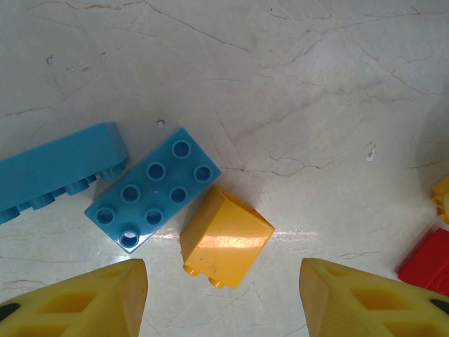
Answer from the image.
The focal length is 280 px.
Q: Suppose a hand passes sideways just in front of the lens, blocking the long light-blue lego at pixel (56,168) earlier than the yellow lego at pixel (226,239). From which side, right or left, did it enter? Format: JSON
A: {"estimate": "left"}
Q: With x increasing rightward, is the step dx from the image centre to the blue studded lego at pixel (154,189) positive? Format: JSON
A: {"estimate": "no"}
